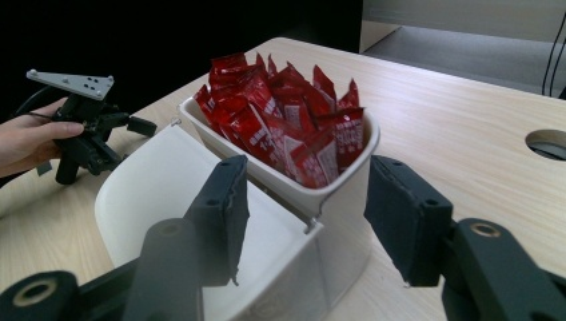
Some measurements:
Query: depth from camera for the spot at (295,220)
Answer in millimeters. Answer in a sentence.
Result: The estimated depth of the spot at (295,220) from the camera is 150 mm.
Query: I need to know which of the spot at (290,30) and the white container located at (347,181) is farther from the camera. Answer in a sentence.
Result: For the spot at (290,30) versus the white container located at (347,181), the deeper object is the spot at (290,30).
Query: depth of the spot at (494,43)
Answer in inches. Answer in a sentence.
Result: Relative to the camera, the spot at (494,43) sits at a depth of 68.9 in.
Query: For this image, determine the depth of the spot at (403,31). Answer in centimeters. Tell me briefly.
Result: The depth of the spot at (403,31) is 212.5 cm.
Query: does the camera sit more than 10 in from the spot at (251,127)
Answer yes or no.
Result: No.
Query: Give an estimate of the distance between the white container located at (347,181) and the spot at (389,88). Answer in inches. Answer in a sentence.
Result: As the crow flies, the white container located at (347,181) to the spot at (389,88) is 13.3 in.
